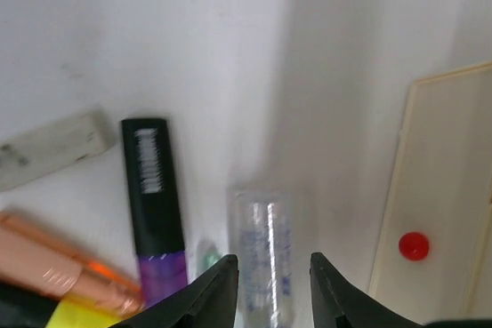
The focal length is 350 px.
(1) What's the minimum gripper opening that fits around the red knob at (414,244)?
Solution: 0.018 m
